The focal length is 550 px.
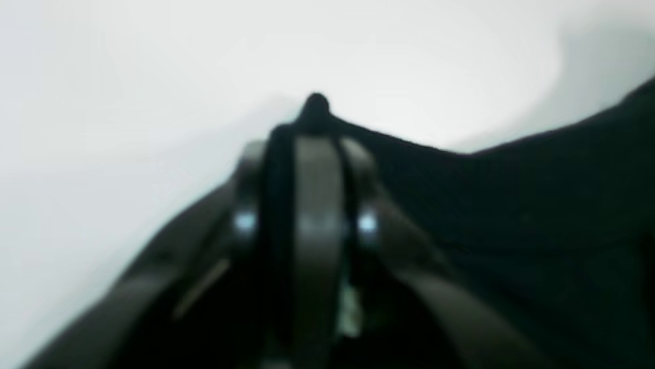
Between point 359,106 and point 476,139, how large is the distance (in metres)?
0.044

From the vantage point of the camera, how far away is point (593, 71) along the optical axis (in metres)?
0.216

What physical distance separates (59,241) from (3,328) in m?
0.020

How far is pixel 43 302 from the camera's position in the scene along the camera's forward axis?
4.24 inches

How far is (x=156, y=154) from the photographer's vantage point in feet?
0.403

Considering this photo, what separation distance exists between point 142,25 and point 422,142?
86 mm

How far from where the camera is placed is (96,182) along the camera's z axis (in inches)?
4.53

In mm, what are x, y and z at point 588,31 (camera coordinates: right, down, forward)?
(98, -58, 217)

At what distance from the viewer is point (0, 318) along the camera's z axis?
10.3cm

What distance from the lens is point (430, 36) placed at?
0.172 meters

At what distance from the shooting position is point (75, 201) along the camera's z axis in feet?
0.369

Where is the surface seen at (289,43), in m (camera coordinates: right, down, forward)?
(-0.010, -0.036, 0.143)

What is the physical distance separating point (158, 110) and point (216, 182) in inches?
0.85

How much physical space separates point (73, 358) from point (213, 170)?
0.072 meters

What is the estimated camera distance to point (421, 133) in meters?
0.167

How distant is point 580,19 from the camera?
0.706 ft

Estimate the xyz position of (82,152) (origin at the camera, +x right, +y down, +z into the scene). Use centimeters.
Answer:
(-5.2, -0.7, 11.4)
